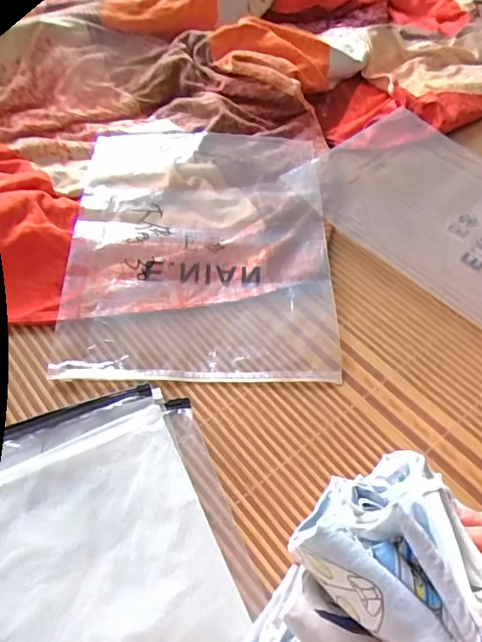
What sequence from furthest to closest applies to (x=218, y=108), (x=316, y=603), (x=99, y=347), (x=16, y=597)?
(x=218, y=108) → (x=99, y=347) → (x=16, y=597) → (x=316, y=603)

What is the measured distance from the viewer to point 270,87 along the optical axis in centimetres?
77.6

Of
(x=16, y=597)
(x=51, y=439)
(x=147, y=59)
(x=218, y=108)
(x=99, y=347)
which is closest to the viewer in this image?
(x=16, y=597)

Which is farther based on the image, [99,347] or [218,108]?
[218,108]

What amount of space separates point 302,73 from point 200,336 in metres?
0.490

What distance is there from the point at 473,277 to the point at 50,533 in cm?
52.9

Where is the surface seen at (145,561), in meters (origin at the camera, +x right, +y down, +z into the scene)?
(-0.074, 0.185, 0.396)

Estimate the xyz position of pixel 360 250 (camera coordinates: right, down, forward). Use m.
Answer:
(0.147, -0.087, 0.636)

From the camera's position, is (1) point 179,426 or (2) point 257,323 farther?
(2) point 257,323

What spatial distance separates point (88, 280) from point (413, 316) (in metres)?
0.368

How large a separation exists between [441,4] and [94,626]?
1.283 meters

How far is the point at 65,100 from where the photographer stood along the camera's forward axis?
0.793 m

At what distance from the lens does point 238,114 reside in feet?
2.465

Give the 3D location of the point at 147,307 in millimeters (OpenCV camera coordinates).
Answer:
(-103, -14, 570)

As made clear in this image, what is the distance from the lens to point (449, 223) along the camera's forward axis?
681mm

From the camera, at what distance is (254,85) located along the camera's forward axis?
30.52 inches

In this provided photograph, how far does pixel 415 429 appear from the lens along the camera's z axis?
0.495m

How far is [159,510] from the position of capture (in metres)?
0.416

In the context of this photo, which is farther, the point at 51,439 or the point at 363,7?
the point at 363,7

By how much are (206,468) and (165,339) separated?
0.489 ft

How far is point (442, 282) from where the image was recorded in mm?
614

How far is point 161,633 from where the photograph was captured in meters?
0.371

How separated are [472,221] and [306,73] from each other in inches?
13.51
